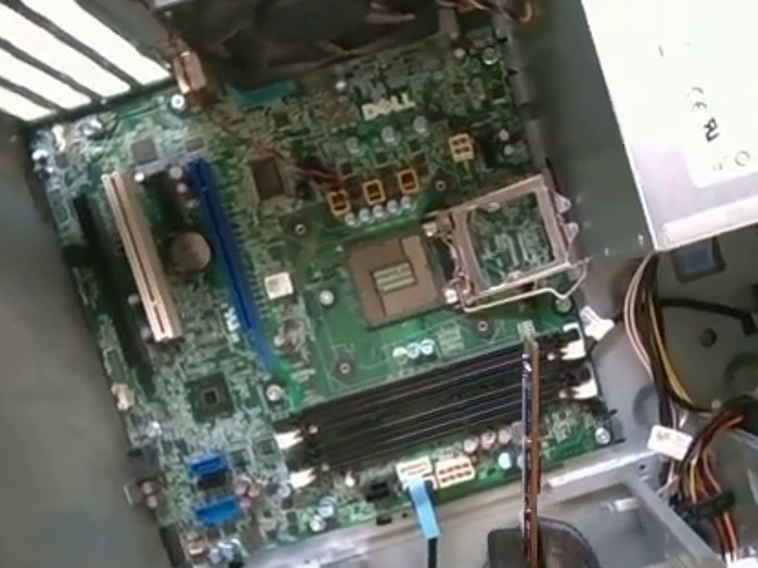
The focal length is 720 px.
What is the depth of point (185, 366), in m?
0.375
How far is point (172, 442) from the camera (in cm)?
37.8
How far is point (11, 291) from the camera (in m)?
0.321
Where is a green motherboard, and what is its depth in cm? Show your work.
Position in the image: (309, 302)
Opposite edges: (103, 355), (563, 222)
Size in the image = sqrt((563 - 103)^2 + (355 - 222)^2) = 479 px
Real size ≈ 24.6 cm
Distance = focal length * real size / size in the image = 720 * 24.6 / 479 = 37.0 cm
